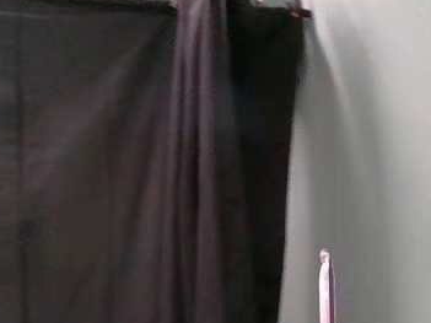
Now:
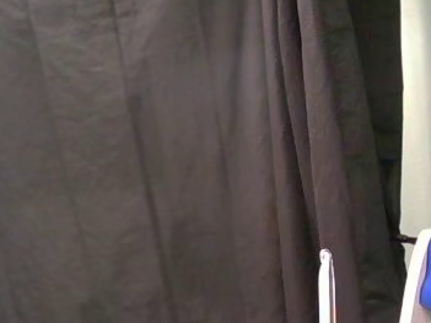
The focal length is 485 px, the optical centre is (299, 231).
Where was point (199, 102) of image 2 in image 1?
[93, 236]
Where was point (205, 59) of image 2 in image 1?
[106, 197]
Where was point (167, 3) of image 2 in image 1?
[77, 142]
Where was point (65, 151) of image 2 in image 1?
out of view
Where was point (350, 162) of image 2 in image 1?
[232, 317]
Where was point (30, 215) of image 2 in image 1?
out of view
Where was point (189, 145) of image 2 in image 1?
[77, 276]
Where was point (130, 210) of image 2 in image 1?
out of view
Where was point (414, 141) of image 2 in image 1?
[293, 287]
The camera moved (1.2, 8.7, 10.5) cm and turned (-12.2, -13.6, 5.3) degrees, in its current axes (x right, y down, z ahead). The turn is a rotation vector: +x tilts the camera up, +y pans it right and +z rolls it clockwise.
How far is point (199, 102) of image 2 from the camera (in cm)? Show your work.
Same point in image 1: (93, 236)
Lens distortion: small
With the camera's turn undone = (93, 236) rotated by (12.2, 13.6, -5.3) degrees = (213, 147)
Disparity in y = 147 - 102 = 45 px
Pixels from centre = 147 - 231 = -84 px
Depth = (focal length * move down - pixels from centre * move ahead) / disparity = (485 * 8.7 - (-84) * 10.5) / 45 = (4219.5 - (-882)) / 45 = 5101.5 / 45 = 113.4 cm
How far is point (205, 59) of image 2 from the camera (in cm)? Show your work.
Same point in image 1: (106, 197)
Lens distortion: small
With the camera's turn undone = (106, 197) rotated by (12.2, 13.6, -5.3) degrees = (219, 108)
Disparity in y = 108 - 59 = 49 px
Pixels from centre = 108 - 231 = -123 px
Depth = (focal length * move down - pixels from centre * move ahead) / disparity = (485 * 8.7 - (-123) * 10.5) / 49 = (4219.5 - (-1291.5)) / 49 = 5511 / 49 = 112.5 cm
